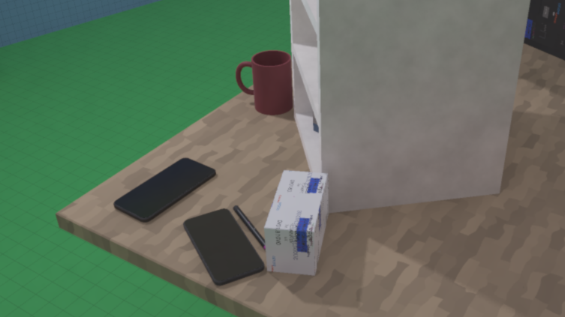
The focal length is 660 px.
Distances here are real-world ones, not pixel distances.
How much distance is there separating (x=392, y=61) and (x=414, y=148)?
5.56 inches

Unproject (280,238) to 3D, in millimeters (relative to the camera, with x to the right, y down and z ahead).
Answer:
(-2, 100, 826)

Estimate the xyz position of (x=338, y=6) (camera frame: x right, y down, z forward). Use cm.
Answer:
(6.6, -18.2, 78.9)

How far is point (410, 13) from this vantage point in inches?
31.71

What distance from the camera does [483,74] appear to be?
86.5cm

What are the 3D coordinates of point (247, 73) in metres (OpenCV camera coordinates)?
(-0.146, -0.363, 2.817)

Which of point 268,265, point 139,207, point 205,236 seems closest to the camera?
point 268,265

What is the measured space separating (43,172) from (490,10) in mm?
1785

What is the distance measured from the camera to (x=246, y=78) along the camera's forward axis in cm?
277.5

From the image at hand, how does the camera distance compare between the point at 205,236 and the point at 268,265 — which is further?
the point at 205,236

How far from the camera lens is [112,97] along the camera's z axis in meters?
2.68

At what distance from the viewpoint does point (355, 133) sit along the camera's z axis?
0.89 metres

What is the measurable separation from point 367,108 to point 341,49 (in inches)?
3.72

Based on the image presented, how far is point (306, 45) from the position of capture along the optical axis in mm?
1092

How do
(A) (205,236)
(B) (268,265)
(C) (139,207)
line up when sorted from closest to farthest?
1. (B) (268,265)
2. (A) (205,236)
3. (C) (139,207)

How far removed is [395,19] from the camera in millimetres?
808

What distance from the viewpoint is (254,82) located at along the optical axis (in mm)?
1190

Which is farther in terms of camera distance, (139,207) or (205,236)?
(139,207)

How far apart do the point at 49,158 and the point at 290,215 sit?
1683mm

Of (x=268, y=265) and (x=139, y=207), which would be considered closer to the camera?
(x=268, y=265)

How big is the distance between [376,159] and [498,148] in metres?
0.18

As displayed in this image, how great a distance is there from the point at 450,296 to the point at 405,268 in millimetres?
70

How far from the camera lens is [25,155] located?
2.34 meters
